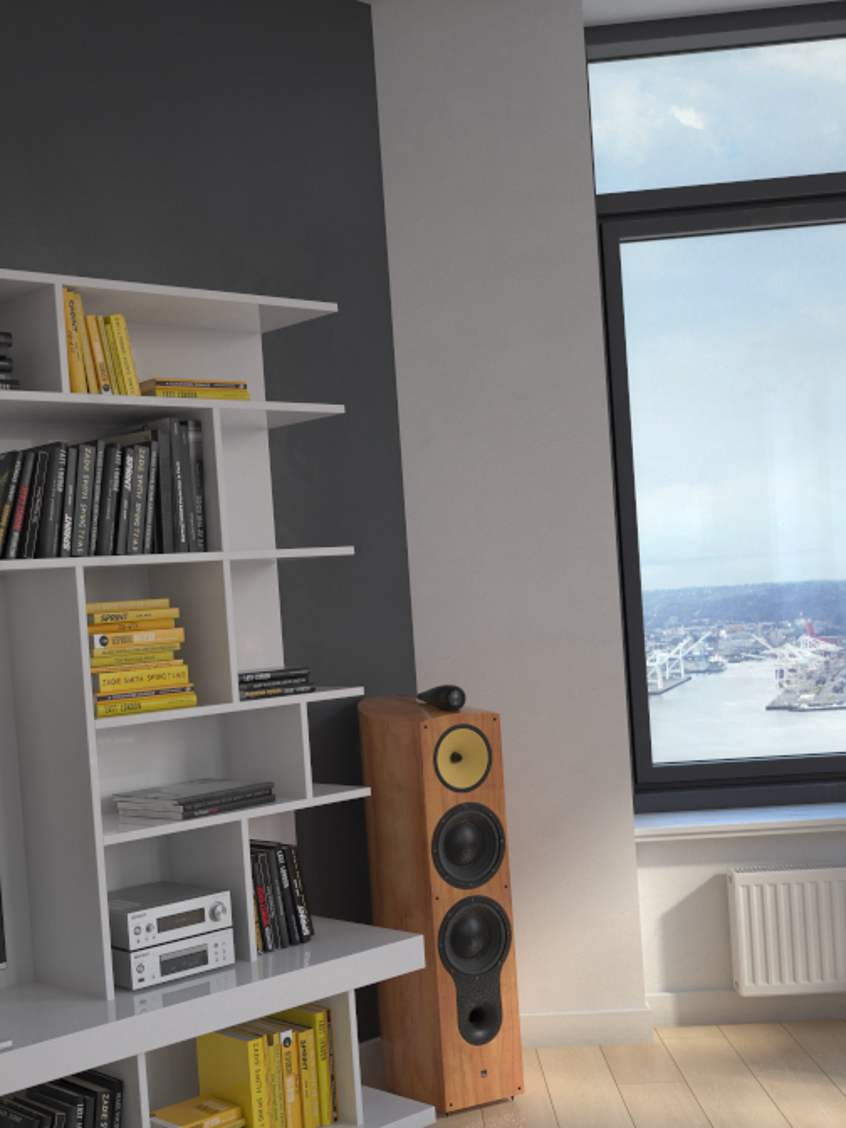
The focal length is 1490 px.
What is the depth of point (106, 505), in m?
3.29
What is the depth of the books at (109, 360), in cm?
331.5
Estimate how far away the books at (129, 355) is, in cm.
336.5
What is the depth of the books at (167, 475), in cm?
350.2
